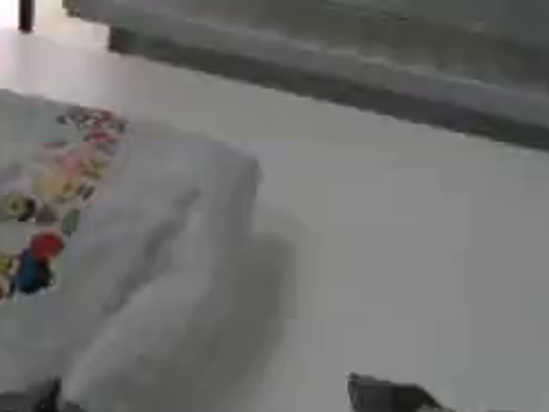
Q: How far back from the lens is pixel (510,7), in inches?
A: About 55.7 inches from the camera.
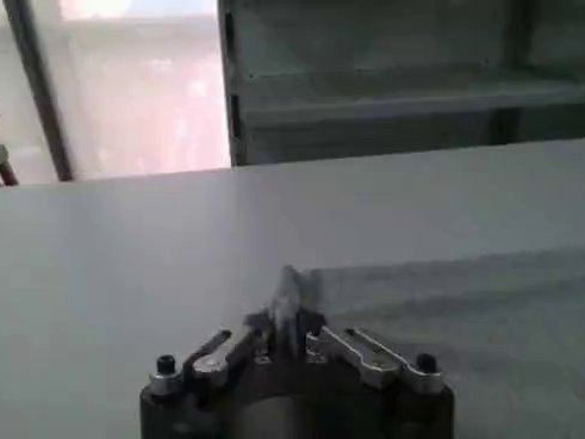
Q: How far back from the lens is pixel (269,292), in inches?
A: About 9.9 inches from the camera.
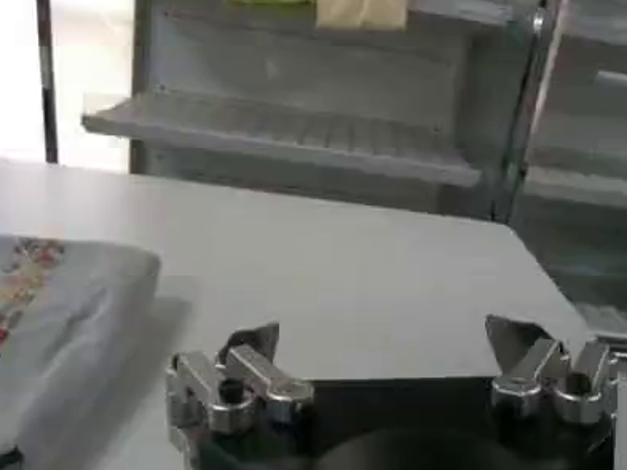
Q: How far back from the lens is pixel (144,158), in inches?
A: About 63.0 inches from the camera.
